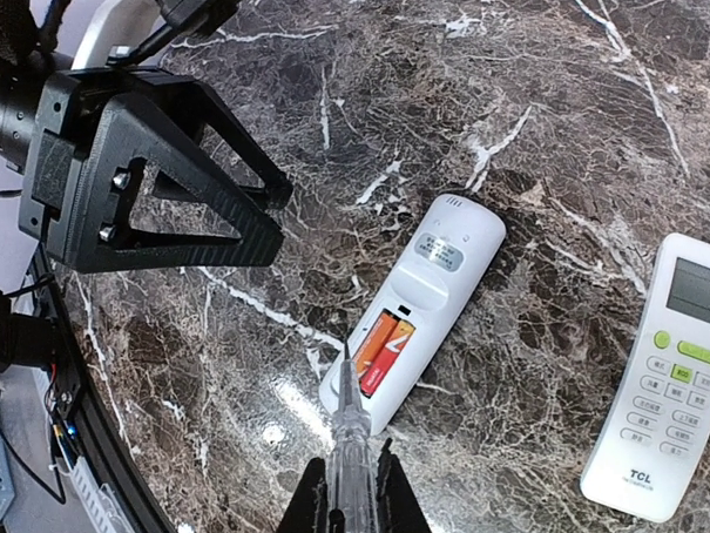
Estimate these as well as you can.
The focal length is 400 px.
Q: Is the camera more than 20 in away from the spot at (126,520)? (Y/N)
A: N
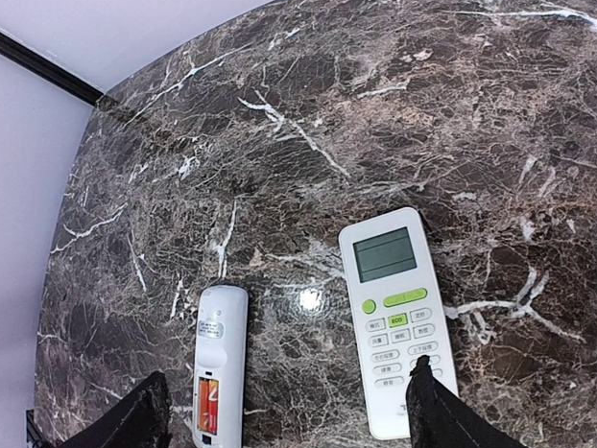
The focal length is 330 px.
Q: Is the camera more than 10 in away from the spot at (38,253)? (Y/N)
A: Y
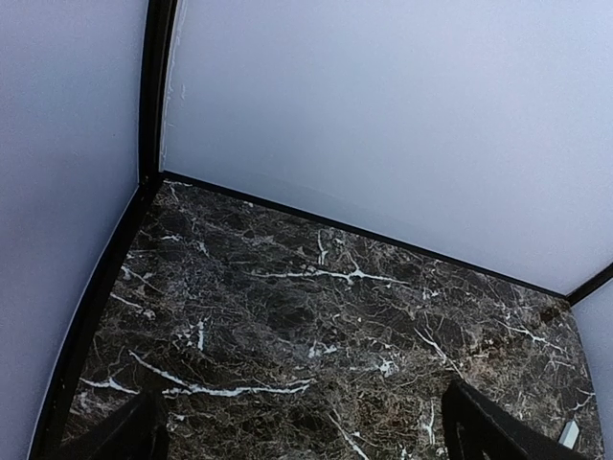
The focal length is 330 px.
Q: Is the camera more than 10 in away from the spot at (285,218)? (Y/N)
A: Y
